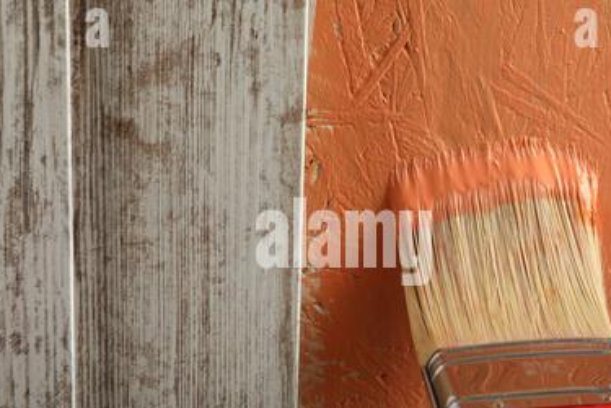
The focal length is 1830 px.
the brush bristle at pixel (x=510, y=270) real width	0.069 m.
